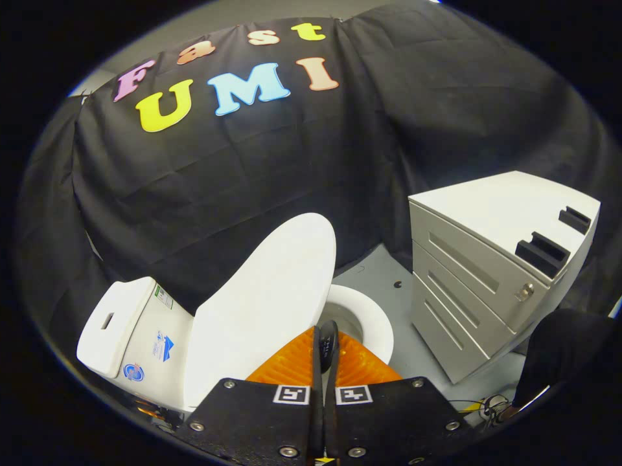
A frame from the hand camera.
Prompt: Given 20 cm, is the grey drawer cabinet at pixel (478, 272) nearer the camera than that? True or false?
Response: False.

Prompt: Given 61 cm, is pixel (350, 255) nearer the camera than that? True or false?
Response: False.

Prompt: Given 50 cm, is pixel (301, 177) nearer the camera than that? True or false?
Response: False.

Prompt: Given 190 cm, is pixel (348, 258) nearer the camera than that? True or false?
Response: True.

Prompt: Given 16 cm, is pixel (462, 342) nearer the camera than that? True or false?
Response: False.

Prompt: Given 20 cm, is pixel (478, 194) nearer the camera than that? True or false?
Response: False.

